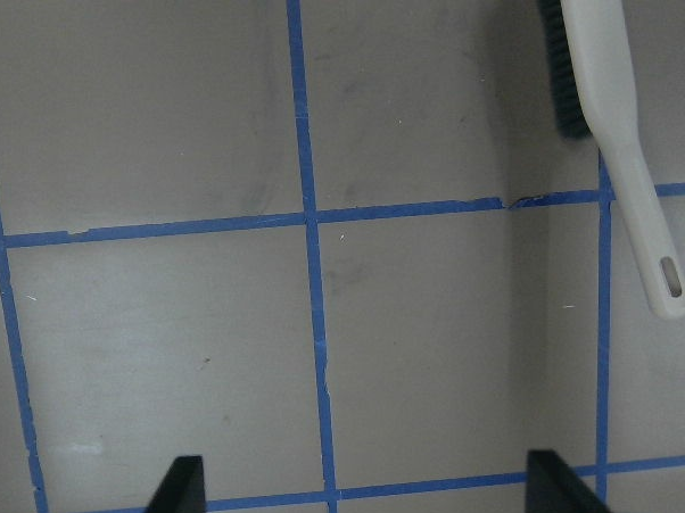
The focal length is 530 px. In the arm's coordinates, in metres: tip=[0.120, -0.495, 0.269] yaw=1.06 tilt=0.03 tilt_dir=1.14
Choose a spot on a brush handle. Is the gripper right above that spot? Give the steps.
Brush handle: pixel (595, 22)
Going straight down, the gripper lands at: (329, 314)
Error right in the image ~ 0.180 m
Error up in the image ~ 0.205 m
Image right, in the arm's axes = (cos(yaw), sin(yaw)) = (cos(1.06), sin(1.06)) = (0.489, 0.872)
Image up, in the arm's axes = (-sin(yaw), cos(yaw)) = (-0.872, 0.489)
Move = error right * image right + error up * image up = 0.180 * (0.489, 0.872) + 0.205 * (-0.872, 0.489) = (-0.091, 0.257) m
New position = tip + move = (0.120, -0.495) + (-0.091, 0.257) = (0.029, -0.238) m
Length of the move = sqrt((-0.091)**2 + 0.257**2) = 0.273 m
Lined up (within 0.02 m)? 0.273 >= 0.02, so no
